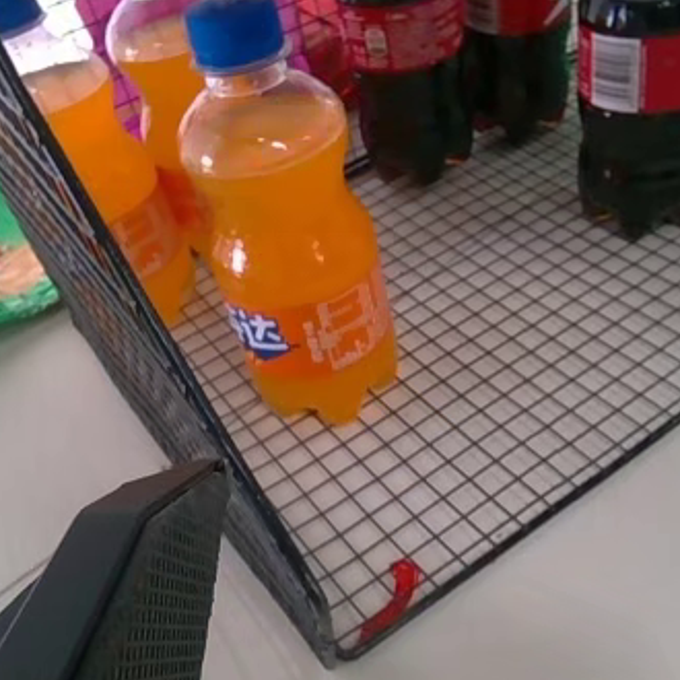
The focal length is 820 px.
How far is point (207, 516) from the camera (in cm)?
9.7
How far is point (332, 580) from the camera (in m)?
0.276
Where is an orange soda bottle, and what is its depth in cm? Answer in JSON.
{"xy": [295, 256], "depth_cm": 27.8}
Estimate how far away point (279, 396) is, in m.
0.325
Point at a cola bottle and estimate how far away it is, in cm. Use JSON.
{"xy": [652, 5], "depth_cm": 31.3}
